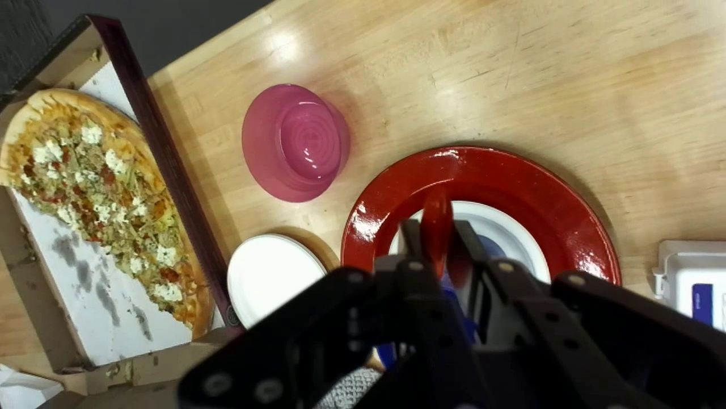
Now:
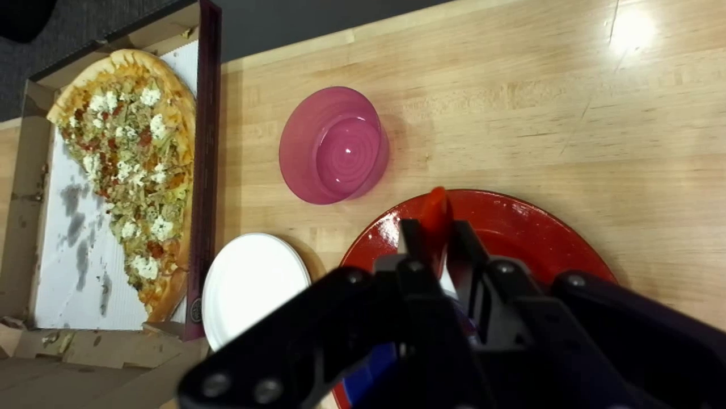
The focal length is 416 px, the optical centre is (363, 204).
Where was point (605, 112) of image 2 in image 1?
[536, 36]
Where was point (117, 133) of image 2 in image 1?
[77, 179]
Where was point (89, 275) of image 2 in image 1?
[120, 311]
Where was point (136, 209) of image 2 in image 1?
[134, 244]
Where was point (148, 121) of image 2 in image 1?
[103, 160]
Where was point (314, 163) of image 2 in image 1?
[282, 158]
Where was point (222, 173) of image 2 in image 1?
[198, 187]
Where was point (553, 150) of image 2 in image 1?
[498, 86]
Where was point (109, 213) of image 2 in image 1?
[109, 254]
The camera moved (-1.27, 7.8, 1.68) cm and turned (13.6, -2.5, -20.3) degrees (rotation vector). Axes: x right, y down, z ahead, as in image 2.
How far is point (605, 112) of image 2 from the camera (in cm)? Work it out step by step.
Same point in image 1: (536, 36)
Lens distortion: small
Corrected for the turn = (536, 36) rotated by (-13.6, 2.5, 20.3) degrees = (578, 208)
Disparity in y = 208 - 112 = 96 px
Pixels from centre = 208 - 204 = 4 px
Depth = (focal length · move down - pixels from centre · move ahead) / disparity = (416 · 7.8 - 4 · 1.68) / 96 = (3244.8 - 6.72) / 96 = 3238.08 / 96 = 33.7 cm
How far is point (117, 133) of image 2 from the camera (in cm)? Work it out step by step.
Same point in image 1: (77, 179)
Lens distortion: small
Corrected for the turn = (77, 179) rotated by (-13.6, 2.5, 20.3) degrees = (115, 184)
Disparity in y = 184 - 133 = 51 px
Pixels from centre = 184 - 204 = -20 px
Depth = (focal length · move down - pixels from centre · move ahead) / disparity = (416 · 7.8 - (-20) · 1.68) / 51 = (3244.8 - (-33.6)) / 51 = 3278.4 / 51 = 64.3 cm
